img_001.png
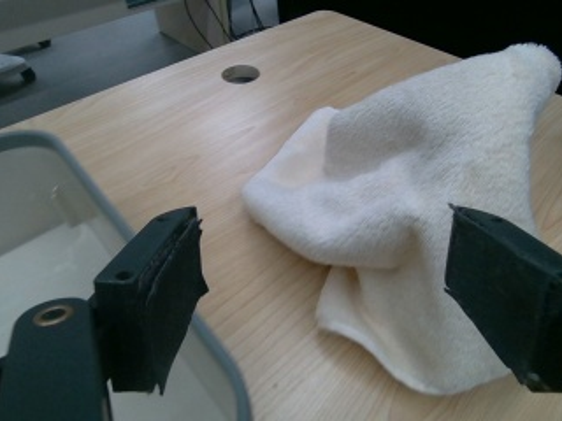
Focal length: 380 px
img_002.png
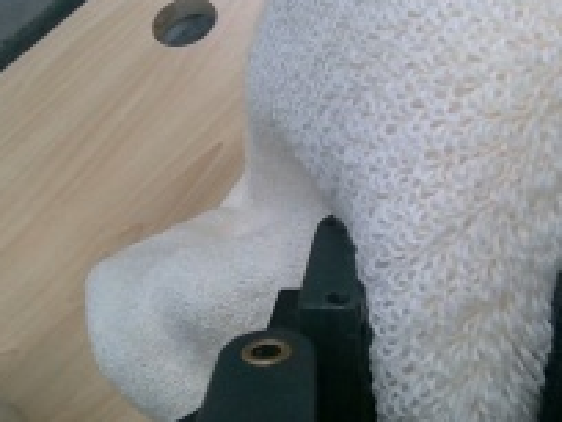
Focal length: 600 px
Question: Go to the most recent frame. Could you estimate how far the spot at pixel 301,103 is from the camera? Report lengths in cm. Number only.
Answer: 9.5

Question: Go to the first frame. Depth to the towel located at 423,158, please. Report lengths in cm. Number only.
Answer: 20.2

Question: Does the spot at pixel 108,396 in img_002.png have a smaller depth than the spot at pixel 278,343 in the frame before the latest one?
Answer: No

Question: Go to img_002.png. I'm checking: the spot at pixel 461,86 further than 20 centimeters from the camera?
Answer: No

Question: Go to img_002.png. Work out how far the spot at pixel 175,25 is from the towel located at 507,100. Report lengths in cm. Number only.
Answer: 41.8

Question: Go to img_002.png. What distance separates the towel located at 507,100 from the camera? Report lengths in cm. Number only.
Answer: 7.5

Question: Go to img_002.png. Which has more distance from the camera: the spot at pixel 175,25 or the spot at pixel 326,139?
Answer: spot at pixel 175,25

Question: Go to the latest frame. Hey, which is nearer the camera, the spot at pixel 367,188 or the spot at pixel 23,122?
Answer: spot at pixel 367,188

